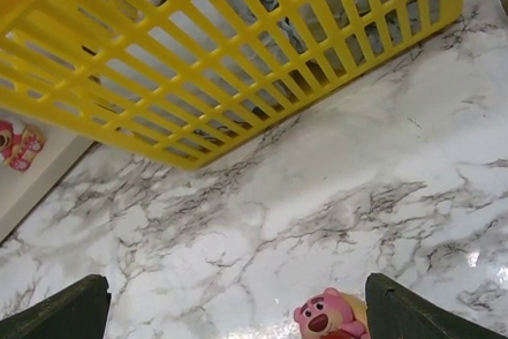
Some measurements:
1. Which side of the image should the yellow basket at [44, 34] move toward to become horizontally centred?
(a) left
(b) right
b
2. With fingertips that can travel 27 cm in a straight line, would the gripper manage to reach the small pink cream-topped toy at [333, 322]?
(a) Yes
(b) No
a
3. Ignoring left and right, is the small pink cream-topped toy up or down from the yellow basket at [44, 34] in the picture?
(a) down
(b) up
a
